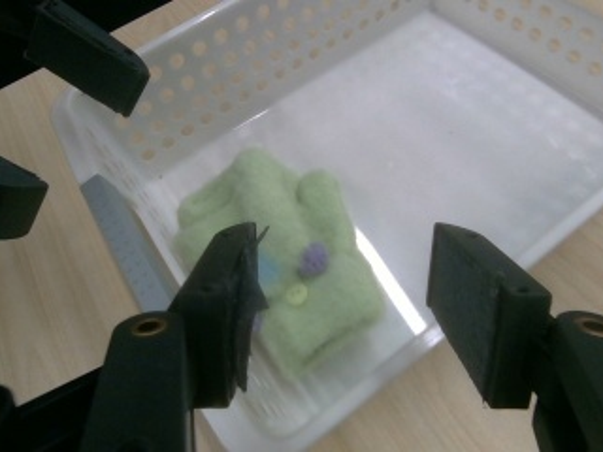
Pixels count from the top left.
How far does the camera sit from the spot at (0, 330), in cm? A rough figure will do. 25 cm.
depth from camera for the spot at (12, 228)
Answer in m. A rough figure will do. 0.11 m.
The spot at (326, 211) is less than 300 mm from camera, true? Yep.
